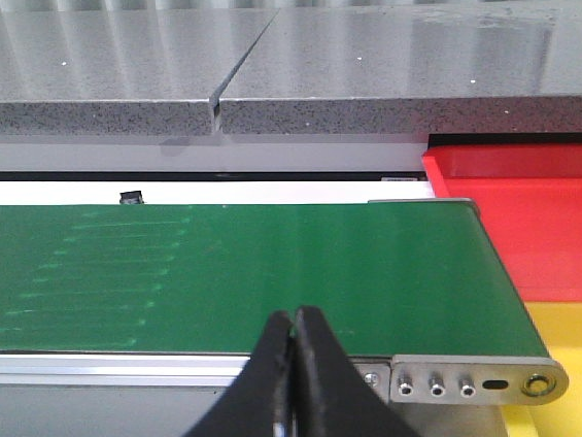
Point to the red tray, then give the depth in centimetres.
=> (543, 212), 48 centimeters
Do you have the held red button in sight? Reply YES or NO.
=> NO.
